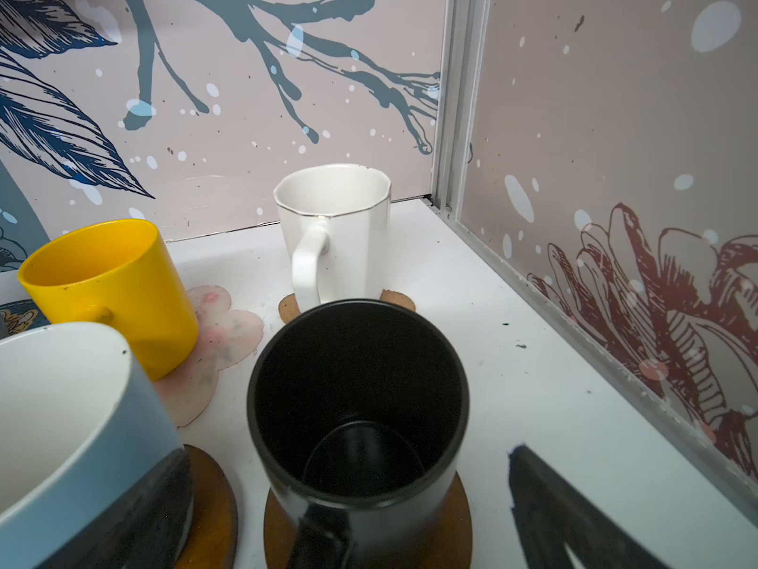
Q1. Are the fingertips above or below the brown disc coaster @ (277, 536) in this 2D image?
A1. above

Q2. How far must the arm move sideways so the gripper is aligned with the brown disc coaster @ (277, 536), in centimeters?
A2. left: 3.7cm

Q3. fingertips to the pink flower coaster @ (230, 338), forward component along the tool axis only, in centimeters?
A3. 16.8cm

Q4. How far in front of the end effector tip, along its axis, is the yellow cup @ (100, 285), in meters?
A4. 0.104m

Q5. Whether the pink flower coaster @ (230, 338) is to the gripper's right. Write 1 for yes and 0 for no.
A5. 0

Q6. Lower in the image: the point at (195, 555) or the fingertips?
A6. the point at (195, 555)

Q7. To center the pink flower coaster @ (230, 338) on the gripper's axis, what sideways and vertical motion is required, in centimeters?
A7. left: 10.7cm / down: 8.1cm

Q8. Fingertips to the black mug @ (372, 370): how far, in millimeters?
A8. 78mm

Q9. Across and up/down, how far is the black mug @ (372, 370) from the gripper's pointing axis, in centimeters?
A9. right: 1.1cm / down: 2.9cm

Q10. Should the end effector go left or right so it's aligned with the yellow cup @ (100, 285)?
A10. left

